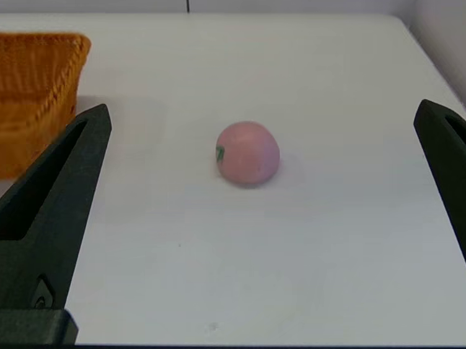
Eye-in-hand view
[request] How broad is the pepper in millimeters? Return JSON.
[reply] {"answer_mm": null}
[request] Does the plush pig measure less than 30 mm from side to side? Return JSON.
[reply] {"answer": null}
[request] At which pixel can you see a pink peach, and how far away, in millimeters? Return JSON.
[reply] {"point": [248, 151], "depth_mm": 348}
